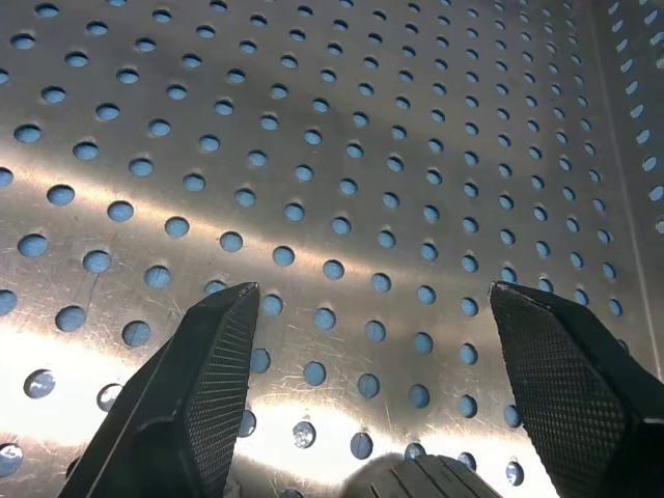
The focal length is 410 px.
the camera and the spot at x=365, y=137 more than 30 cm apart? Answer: No.
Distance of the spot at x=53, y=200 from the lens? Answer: Approximately 12.0 cm.
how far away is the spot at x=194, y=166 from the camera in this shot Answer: Approximately 13.7 cm.
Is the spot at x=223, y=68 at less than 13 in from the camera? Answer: Yes.
